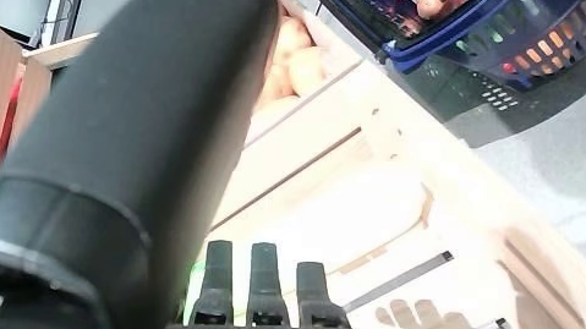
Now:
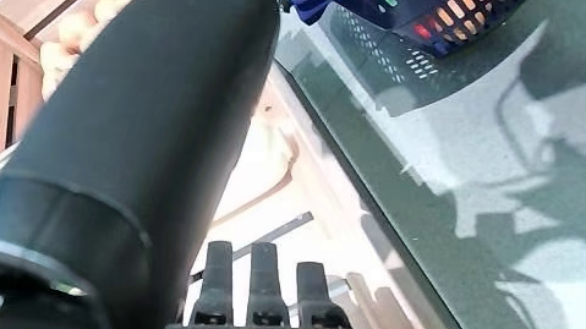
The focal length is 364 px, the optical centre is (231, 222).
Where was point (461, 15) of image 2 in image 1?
[550, 52]
